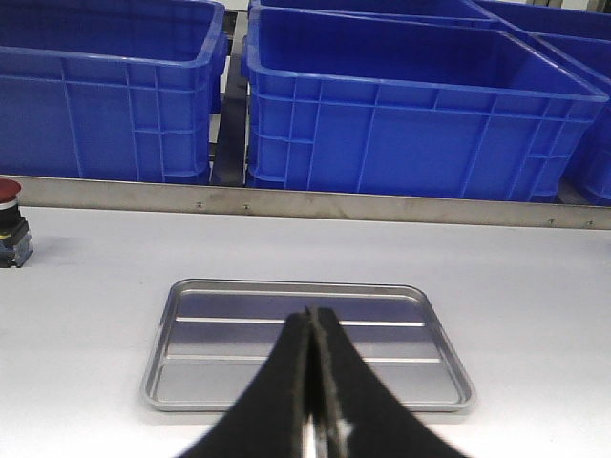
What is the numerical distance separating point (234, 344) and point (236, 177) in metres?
0.265

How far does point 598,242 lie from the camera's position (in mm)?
603

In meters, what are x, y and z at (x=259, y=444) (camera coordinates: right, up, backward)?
(-0.006, -0.031, -0.064)

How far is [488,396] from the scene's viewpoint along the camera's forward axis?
35.4cm

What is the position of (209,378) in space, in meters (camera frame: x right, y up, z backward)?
(-0.067, -0.116, -0.341)

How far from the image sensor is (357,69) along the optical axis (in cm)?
81.7

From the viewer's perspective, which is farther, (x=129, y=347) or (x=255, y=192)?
(x=255, y=192)

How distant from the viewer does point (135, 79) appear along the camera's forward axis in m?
0.493

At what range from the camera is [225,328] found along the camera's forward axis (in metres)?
0.390

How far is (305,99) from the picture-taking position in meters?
0.521

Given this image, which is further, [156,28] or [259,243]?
[156,28]

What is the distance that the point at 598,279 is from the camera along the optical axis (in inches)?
20.62

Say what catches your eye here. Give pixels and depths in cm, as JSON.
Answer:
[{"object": "tray", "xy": [229, 344], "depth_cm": 37.4}]

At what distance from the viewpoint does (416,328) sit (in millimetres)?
413

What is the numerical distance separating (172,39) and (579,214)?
2.147ft

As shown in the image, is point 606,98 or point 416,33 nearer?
point 606,98

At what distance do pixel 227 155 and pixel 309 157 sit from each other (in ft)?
0.438

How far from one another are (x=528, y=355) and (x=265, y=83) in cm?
36.5
